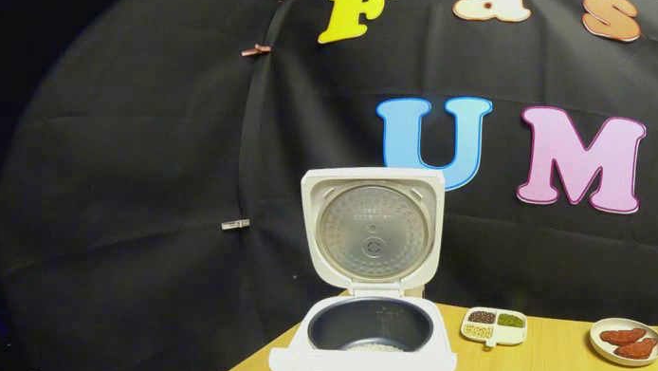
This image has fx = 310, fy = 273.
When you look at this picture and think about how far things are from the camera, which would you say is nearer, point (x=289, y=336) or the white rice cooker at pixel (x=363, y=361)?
the white rice cooker at pixel (x=363, y=361)

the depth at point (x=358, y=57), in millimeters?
928 millimeters

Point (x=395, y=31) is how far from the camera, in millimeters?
857 millimeters

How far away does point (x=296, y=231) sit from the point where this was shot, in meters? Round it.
1.05 meters

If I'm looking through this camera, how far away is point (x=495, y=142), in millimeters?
717 millimeters

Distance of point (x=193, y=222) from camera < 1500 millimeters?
yes

